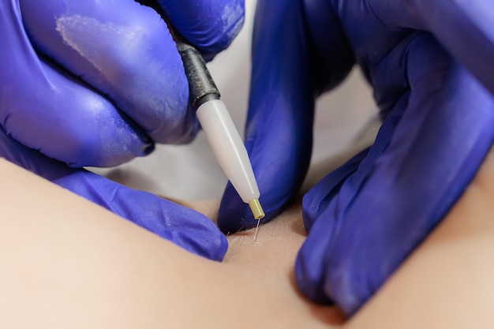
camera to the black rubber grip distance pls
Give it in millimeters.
~184 mm
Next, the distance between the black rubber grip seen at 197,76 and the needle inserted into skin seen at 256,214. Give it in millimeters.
~42 mm
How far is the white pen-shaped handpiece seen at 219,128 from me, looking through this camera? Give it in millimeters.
~182 mm
